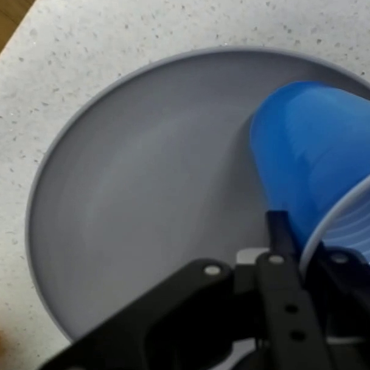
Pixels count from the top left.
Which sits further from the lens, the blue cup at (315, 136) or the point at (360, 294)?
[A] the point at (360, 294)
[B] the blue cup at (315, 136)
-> B
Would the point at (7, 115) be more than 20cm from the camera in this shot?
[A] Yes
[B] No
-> A
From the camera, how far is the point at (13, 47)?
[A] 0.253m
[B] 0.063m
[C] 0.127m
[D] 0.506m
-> A
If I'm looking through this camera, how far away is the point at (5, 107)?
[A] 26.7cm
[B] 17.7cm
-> A
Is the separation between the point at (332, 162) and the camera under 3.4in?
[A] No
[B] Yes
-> A
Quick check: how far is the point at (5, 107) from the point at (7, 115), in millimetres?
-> 5mm
